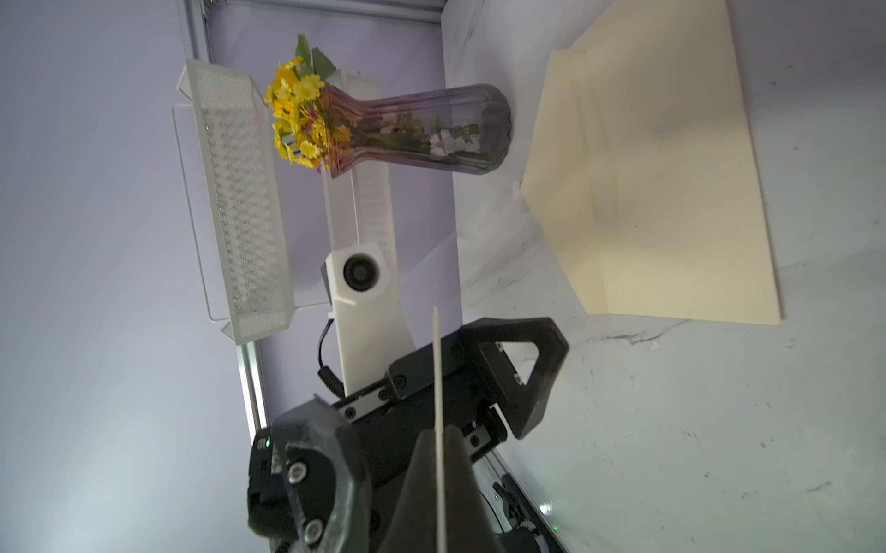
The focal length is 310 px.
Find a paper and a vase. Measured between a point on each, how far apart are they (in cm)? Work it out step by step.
Paper: at (641, 183), depth ≈ 22.7 cm
Vase: at (441, 129), depth ≈ 36.9 cm
Offset across the image ≈ 17.4 cm
Depth offset = 36.9 − 22.7 = 14.2 cm
Total distance = √(offset across the image² + depth offset²) = √(17.4² + 14.2²) = 22.5 cm
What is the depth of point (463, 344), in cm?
19.7
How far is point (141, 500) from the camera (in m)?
0.538
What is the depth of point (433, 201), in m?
0.619
